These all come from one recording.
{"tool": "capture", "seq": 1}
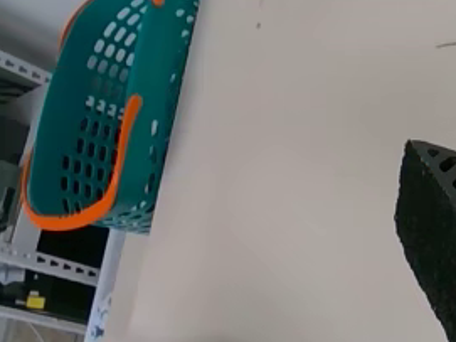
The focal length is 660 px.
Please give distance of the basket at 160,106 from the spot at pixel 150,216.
~135 mm
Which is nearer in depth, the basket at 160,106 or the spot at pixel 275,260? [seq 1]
the spot at pixel 275,260
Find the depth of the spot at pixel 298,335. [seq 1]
~533 mm
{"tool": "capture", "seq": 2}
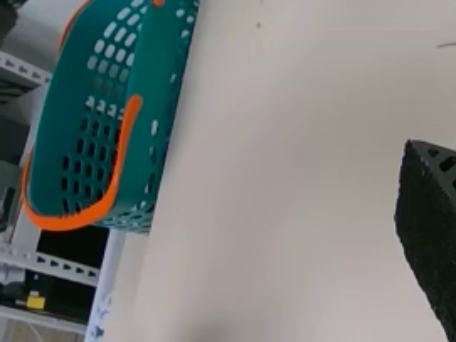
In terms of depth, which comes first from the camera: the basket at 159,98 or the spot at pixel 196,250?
the spot at pixel 196,250
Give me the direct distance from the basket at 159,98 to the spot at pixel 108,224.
~169 mm
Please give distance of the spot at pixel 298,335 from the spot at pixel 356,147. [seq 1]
~161 mm
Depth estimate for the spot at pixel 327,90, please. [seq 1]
~603 mm
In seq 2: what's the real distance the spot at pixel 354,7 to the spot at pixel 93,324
~934 mm
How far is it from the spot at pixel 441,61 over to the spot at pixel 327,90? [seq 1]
~119 mm
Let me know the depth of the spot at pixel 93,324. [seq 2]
~1326 mm
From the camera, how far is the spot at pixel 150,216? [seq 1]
~813 mm
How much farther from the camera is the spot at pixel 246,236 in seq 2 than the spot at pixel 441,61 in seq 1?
114 mm
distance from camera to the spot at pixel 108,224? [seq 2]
~817 mm
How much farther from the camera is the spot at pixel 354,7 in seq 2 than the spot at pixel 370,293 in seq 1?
120 mm
